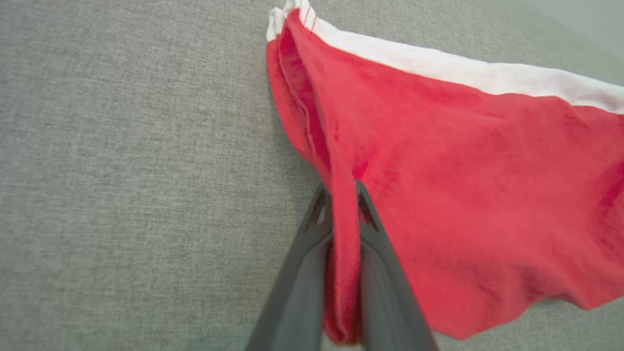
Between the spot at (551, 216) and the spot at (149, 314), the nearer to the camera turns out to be the spot at (149, 314).
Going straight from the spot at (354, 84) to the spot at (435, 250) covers 10.0 cm.
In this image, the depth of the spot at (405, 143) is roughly 15.5 cm.
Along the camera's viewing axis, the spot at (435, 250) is 13.8 cm out.
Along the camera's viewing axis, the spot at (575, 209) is 17.8 cm out.
